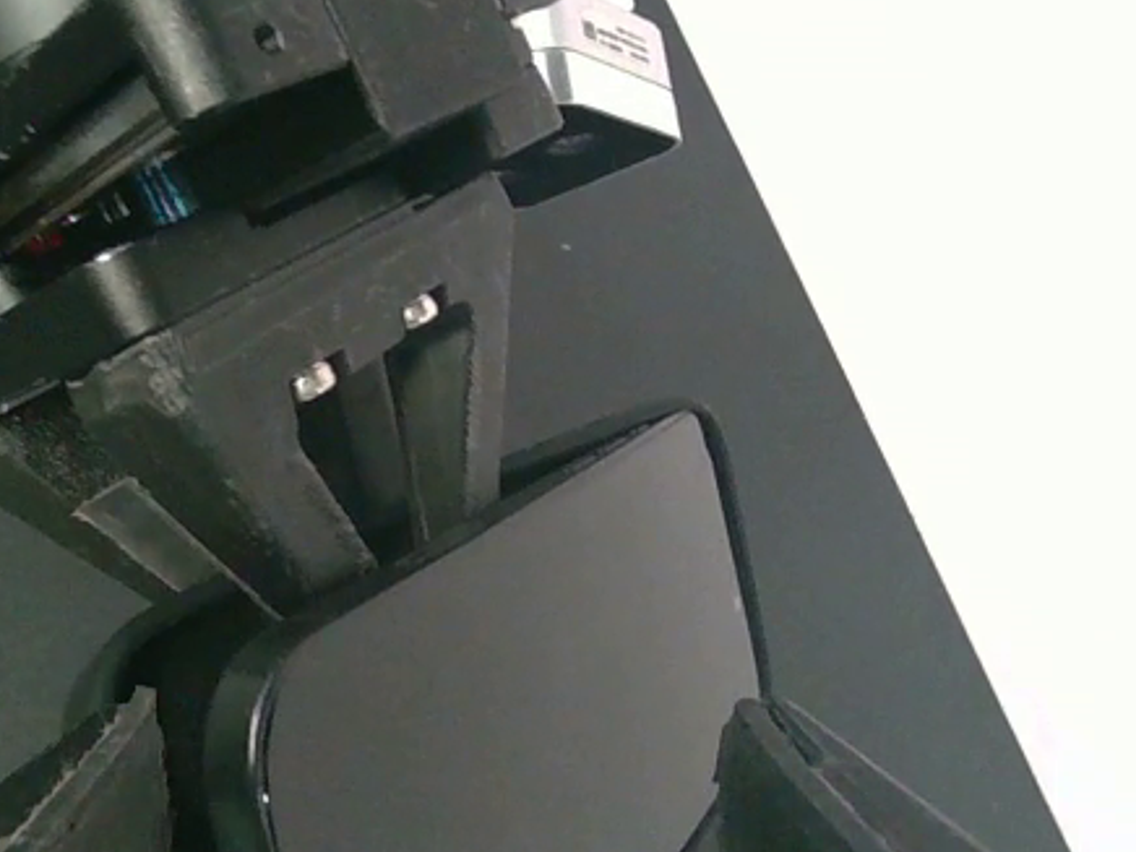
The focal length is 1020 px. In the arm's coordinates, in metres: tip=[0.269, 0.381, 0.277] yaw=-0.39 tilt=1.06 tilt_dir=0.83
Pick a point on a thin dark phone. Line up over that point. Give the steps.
Thin dark phone: at (459, 767)
Where the gripper would land: (359, 780)
Gap right in the picture ≈ 0.019 m
Gap up in the picture ≈ 0.004 m
Picture right, in the arm's axes = (cos(yaw), sin(yaw)) = (cos(-0.39), sin(-0.39)) = (0.925, -0.380)
Picture up, in the arm's axes = (-sin(yaw), cos(yaw)) = (0.380, 0.925)
Move = gap right × picture right + gap up × picture up = 0.019 × (0.925, -0.380) + 0.004 × (0.380, 0.925) = (0.019, -0.004) m
Goal = tip + move = (0.269, 0.381) + (0.019, -0.004) = (0.288, 0.377) m
Length of the move = √(0.019² + (-0.004)²) = 0.019 m
Lined up to begin with (within 0.02 m)? 0.019 < 0.02, so yes
